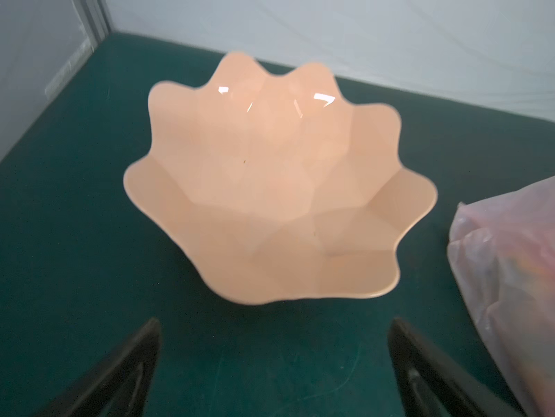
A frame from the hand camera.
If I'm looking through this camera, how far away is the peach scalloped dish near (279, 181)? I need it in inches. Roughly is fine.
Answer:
10 in
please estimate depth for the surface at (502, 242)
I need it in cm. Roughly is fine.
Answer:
22 cm
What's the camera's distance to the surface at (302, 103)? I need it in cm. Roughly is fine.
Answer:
27 cm
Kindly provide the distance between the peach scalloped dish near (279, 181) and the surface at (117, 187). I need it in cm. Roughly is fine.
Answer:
16 cm
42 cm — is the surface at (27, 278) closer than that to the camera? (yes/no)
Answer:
Yes
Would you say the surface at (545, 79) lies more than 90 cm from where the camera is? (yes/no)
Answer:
No
